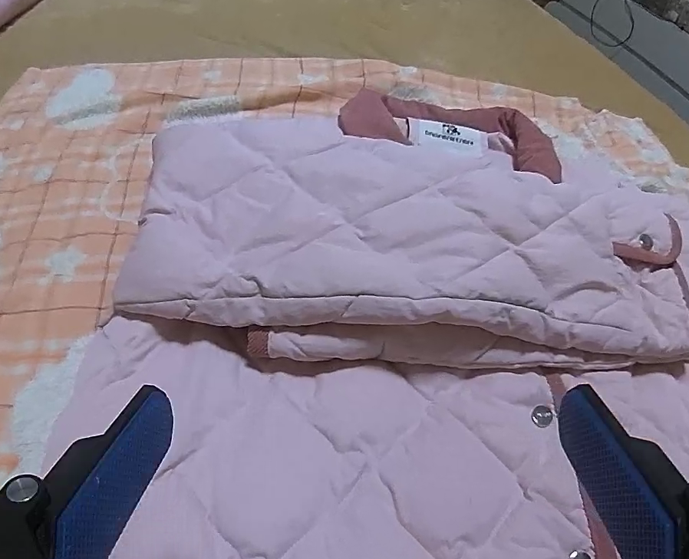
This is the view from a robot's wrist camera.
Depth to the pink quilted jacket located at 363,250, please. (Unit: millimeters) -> 275 millimeters
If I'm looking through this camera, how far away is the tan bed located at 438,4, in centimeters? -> 94.8 centimeters
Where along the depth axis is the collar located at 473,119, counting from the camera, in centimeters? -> 50.4 centimeters
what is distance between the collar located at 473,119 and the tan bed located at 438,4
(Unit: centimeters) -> 63.8 centimeters
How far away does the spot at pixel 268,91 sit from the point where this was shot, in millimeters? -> 512 millimeters
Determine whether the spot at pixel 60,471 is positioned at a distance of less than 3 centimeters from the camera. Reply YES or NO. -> NO
